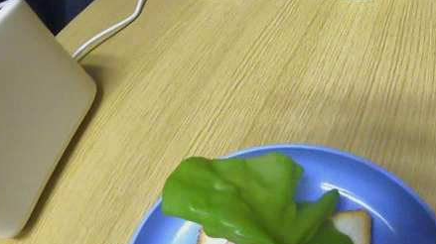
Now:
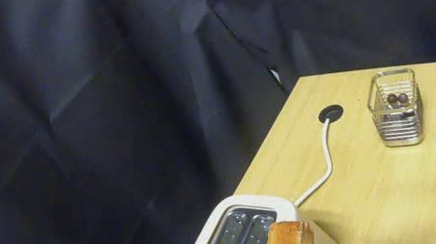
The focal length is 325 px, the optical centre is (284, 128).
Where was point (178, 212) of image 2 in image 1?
hidden
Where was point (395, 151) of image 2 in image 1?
out of view
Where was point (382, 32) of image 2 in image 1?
out of view
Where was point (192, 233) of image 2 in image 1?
hidden
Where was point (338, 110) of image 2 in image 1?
out of view
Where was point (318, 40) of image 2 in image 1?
out of view
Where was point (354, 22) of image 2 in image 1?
out of view
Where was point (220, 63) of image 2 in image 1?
out of view
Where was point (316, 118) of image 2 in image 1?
out of view
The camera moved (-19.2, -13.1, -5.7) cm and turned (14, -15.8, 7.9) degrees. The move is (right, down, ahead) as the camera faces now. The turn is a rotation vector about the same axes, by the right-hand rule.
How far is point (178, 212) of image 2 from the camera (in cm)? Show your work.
Match in image 1: hidden, so can't triangulate
Estimated depth ≈ 89.1 cm
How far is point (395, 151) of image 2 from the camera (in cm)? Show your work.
Match in image 1: out of view, so can't triangulate
Estimated depth ≈ 53.4 cm
